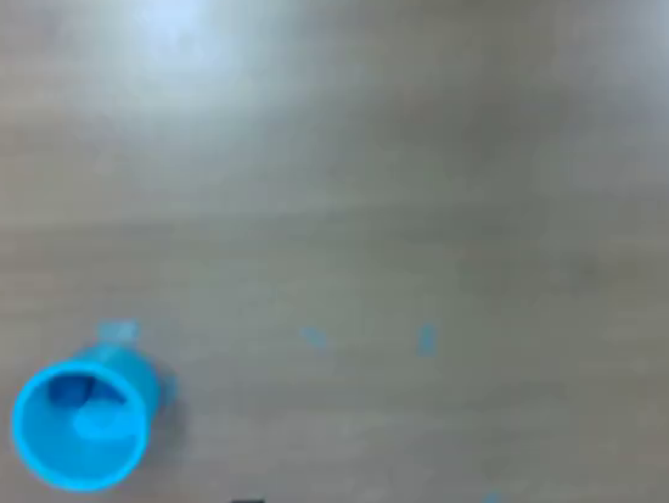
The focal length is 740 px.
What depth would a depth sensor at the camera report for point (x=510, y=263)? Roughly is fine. Along the camera's viewing axis, point (x=510, y=263) is 0.59 m out.
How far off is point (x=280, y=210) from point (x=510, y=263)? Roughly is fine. Point (x=510, y=263) and point (x=280, y=210) are 0.19 m apart.
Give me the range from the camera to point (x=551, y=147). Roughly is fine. The distance from the camera to point (x=551, y=147) comes out to 0.57 m.
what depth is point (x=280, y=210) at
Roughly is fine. From the lens, point (x=280, y=210) is about 0.58 m away.
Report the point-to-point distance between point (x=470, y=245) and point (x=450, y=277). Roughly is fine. Point (x=470, y=245) and point (x=450, y=277) are 0.03 m apart.
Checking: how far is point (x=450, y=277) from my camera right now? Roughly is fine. Point (x=450, y=277) appears at a camera distance of 0.59 m.
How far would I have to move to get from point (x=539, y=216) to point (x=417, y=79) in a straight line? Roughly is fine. As the crow flies, point (x=539, y=216) to point (x=417, y=79) is 0.14 m.
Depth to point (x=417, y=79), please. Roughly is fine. Seen from the camera, point (x=417, y=79) lies at a depth of 0.56 m.
